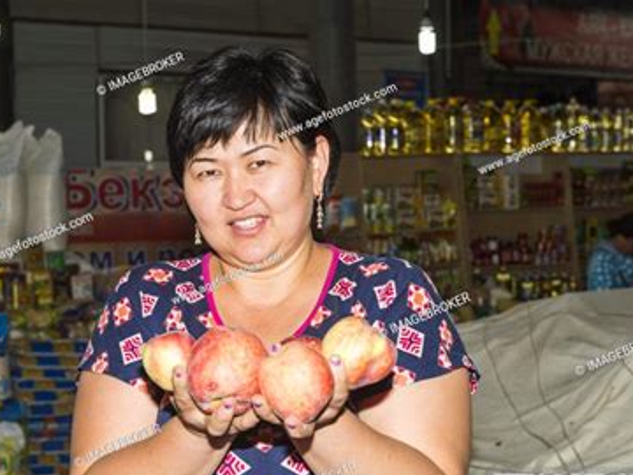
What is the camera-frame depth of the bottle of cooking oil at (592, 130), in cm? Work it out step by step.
Edges: (593, 108), (590, 152)
Actual size across the view ≈ 36.6 cm
Size in pixels = √((593 - 590)² + (152 - 108)²) = 44 px
Focal length ≈ 1400 px
Distance = focal length × actual size / size in pixels = 1400 × 36.6 / 44 = 1164.5 cm
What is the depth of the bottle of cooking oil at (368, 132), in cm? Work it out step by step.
Edges: (368, 109), (367, 156)
Actual size across the view ≈ 34.7 cm
Size in pixels = √((368 - 367)² + (156 - 109)²) = 47 px
Distance = focal length × actual size / size in pixels = 1400 × 34.7 / 47 = 1033.6 cm
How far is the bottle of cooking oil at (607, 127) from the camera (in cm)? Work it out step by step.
Edges: (605, 108), (608, 151)
Actual size across the view ≈ 36.1 cm
Size in pixels = √((608 - 605)² + (151 - 108)²) = 43 px
Distance = focal length × actual size / size in pixels = 1400 × 36.1 / 43 = 1175.3 cm
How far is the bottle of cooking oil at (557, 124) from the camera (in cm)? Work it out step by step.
Edges: (556, 104), (560, 152)
Actual size across the view ≈ 38.6 cm
Size in pixels = √((560 - 556)² + (152 - 104)²) = 48 px
Distance = focal length × actual size / size in pixels = 1400 × 38.6 / 48 = 1125.8 cm
